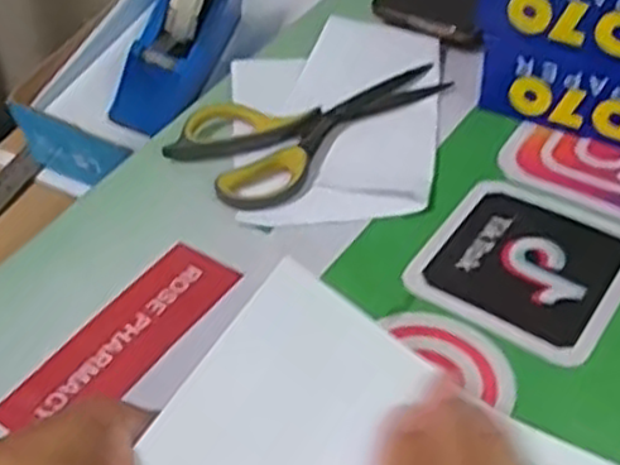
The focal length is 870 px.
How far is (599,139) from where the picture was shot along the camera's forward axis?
487 mm

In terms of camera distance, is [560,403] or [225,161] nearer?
[560,403]

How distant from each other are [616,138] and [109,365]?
0.968 feet

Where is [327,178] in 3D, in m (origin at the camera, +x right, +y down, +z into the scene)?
(0.010, -0.029, 0.477)

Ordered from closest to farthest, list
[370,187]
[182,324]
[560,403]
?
[560,403]
[182,324]
[370,187]

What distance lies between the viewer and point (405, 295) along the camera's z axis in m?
0.419

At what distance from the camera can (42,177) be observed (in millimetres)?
743

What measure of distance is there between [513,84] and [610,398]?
19.3 centimetres

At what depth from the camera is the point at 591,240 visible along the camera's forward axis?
1.436 feet

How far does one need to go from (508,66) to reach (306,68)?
0.127m

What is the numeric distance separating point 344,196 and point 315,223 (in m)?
0.023

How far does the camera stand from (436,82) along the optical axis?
0.532 metres

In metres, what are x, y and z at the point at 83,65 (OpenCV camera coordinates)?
(-0.190, -0.141, 0.733)

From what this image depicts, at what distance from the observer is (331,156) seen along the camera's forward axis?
49.1 centimetres

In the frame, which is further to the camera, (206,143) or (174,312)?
(206,143)

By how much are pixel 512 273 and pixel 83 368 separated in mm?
207

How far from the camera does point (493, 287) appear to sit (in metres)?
0.423

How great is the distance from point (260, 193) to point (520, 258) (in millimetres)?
142

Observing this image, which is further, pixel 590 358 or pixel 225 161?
pixel 225 161

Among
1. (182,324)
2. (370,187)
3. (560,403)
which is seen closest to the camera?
(560,403)

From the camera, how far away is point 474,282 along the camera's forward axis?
0.425 meters

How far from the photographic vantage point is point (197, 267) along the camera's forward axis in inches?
17.28

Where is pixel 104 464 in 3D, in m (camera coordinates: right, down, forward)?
(-0.070, 0.079, 0.299)
